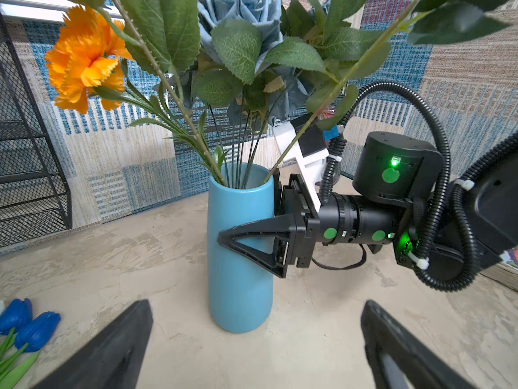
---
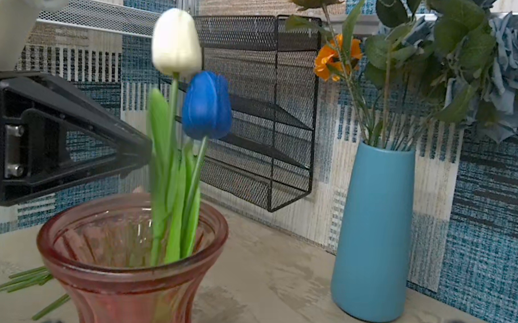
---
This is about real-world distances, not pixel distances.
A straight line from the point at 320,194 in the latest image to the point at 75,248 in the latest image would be 583 millimeters long.
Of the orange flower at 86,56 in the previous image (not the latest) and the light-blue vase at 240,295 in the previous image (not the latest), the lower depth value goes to the orange flower.
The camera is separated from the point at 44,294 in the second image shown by 517 millimeters.
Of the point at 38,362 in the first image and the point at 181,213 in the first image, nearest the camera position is the point at 38,362 in the first image.
